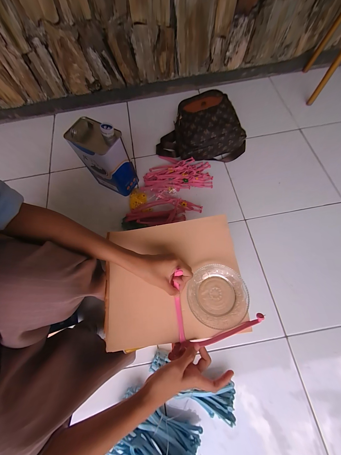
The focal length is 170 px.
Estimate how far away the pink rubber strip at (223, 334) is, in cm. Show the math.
Edges: (176, 316), (264, 316)
Actual span ≈ 16.5 cm
Span in the image = 264 - 176 = 88 px
Distance from the camera = focal length · actual span / span in the image = 170 · 16.5 / 88 = 31.9 cm
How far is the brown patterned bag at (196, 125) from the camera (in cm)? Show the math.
Edges: (156, 145), (245, 145)
Actual span ≈ 37.8 cm
Span in the image = 245 - 156 = 89 px
Distance from the camera = focal length · actual span / span in the image = 170 · 37.8 / 89 = 72.2 cm
